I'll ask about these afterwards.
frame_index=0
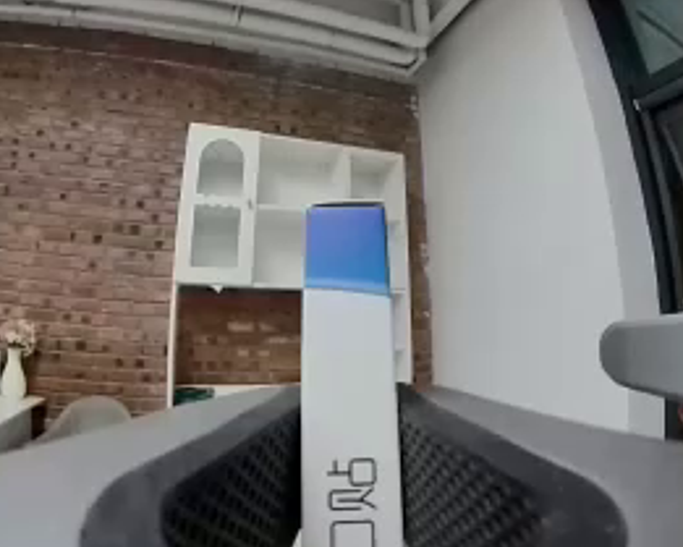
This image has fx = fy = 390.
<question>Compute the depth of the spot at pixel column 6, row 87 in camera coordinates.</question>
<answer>4.8 ft</answer>
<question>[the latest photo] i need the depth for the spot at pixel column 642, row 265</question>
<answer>3.9 ft</answer>
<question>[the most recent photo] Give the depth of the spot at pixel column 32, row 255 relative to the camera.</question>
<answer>5.0 ft</answer>
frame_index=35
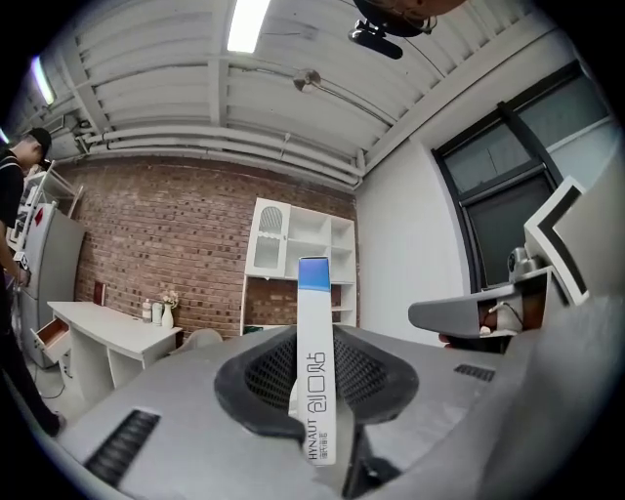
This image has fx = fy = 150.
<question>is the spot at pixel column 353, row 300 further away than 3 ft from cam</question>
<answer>yes</answer>
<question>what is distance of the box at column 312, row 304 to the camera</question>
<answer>0.3 ft</answer>
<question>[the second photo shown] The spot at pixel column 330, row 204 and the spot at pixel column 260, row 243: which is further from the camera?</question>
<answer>the spot at pixel column 330, row 204</answer>
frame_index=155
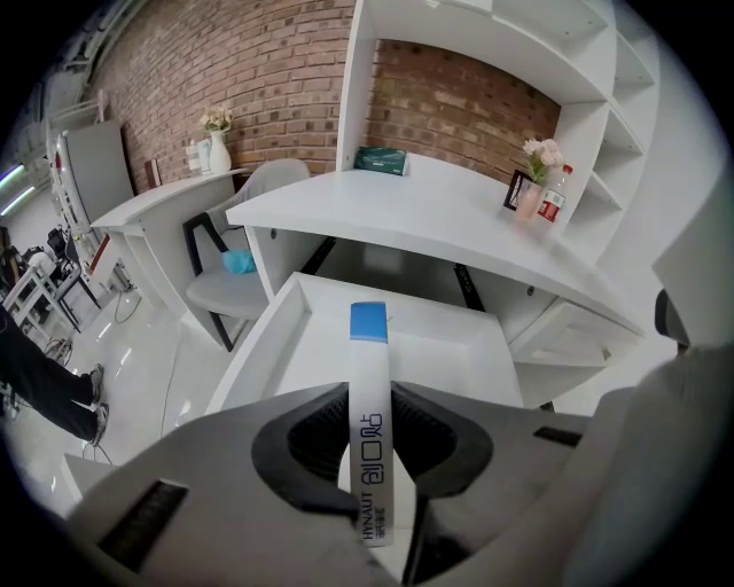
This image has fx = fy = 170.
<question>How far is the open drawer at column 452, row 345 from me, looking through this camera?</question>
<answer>1.0 ft</answer>
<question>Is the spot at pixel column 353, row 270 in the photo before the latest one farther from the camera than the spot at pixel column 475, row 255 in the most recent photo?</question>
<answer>yes</answer>
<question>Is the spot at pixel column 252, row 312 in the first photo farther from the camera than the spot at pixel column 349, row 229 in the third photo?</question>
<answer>yes</answer>
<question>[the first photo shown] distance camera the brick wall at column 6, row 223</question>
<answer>4.8 ft</answer>
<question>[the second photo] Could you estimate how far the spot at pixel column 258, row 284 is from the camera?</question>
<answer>4.4 ft</answer>
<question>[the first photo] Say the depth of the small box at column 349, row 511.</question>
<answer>0.3 ft</answer>
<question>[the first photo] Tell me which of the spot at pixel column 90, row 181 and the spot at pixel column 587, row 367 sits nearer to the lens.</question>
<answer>the spot at pixel column 587, row 367</answer>
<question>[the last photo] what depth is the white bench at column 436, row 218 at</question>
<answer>0.6 ft</answer>
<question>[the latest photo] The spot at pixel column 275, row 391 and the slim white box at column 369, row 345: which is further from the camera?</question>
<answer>the spot at pixel column 275, row 391</answer>
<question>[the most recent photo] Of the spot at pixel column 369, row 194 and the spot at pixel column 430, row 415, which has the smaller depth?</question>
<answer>the spot at pixel column 430, row 415</answer>
